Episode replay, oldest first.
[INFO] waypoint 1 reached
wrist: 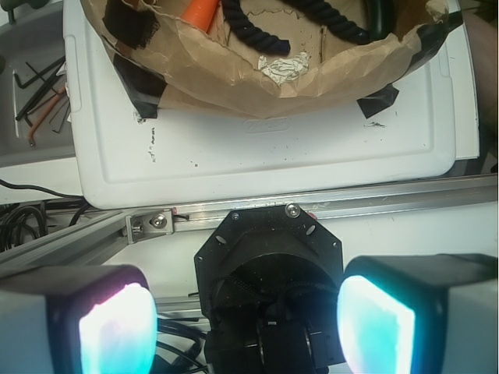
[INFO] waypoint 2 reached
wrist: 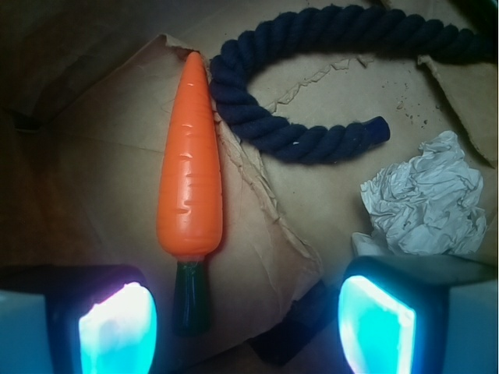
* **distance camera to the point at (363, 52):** 14 centimetres.
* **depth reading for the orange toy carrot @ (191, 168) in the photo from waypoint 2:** 12 centimetres.
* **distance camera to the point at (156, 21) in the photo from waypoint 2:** 14 centimetres.
